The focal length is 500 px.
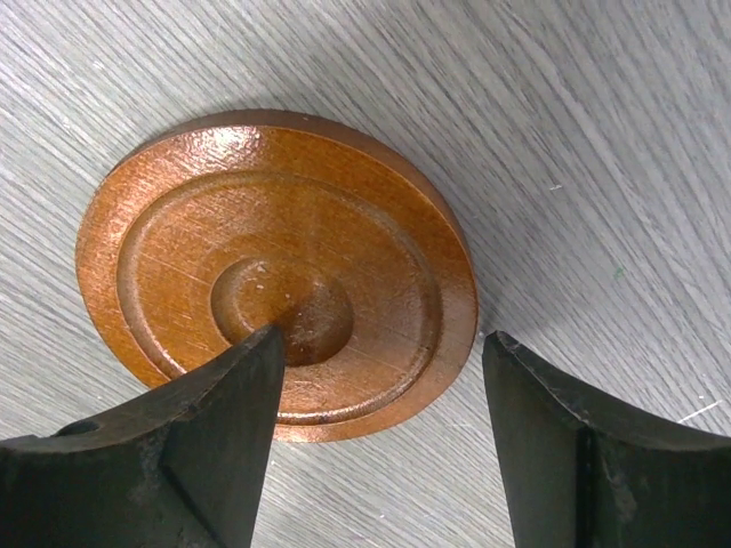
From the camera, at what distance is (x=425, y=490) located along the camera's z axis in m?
0.20

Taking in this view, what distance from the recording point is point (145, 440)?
0.227ft

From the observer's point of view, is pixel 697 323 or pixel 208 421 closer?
pixel 208 421

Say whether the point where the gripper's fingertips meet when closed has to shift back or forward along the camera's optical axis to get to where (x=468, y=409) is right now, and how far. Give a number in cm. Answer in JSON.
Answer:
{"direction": "forward", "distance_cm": 2.2}

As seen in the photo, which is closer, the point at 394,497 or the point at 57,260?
the point at 57,260

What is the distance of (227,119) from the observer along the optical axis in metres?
0.12

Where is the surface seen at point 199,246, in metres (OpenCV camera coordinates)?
(-0.043, -0.007, 0.131)

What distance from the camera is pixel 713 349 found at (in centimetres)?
14.7

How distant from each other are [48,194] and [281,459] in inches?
4.84

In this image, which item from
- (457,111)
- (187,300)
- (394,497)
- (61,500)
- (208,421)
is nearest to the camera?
(61,500)

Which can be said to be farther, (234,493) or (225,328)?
(225,328)

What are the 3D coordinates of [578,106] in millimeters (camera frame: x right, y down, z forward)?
(49, -38, 110)

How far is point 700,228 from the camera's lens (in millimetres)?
125

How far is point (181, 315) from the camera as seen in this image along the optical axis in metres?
0.14

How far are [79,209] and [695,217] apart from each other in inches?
6.43

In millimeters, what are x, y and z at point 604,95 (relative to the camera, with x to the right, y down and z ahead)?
(54, -40, 108)

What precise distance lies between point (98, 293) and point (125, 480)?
0.307ft

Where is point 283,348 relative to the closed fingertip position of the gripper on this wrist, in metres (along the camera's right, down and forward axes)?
(-0.029, 0.002, 0.000)

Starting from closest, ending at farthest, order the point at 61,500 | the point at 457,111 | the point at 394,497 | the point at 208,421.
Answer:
the point at 61,500
the point at 208,421
the point at 457,111
the point at 394,497

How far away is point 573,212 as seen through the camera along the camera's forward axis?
0.12 meters

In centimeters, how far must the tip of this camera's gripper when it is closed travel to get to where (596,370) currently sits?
7.2

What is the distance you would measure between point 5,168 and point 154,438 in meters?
0.10

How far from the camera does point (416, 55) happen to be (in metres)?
0.11

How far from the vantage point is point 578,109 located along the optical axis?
0.11m

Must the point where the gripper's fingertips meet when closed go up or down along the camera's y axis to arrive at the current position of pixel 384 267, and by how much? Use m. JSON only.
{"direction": "up", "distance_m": 0.022}

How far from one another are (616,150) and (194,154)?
9.9 cm

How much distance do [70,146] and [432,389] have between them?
0.391 feet
